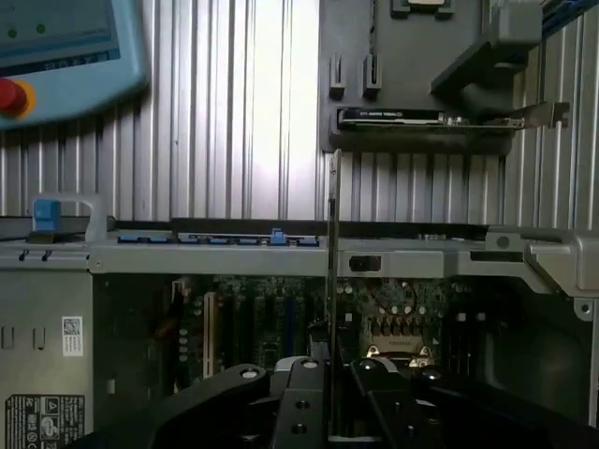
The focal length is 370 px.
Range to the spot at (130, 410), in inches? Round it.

Roughly 11 inches from the viewpoint.

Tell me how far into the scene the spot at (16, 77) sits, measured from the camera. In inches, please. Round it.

Close to 14 inches.

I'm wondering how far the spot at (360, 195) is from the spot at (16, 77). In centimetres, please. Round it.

The distance is about 36 centimetres.

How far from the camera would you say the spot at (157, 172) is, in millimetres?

Roughly 393 millimetres.

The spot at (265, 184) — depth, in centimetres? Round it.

Close to 40 centimetres.

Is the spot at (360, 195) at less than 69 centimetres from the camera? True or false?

true

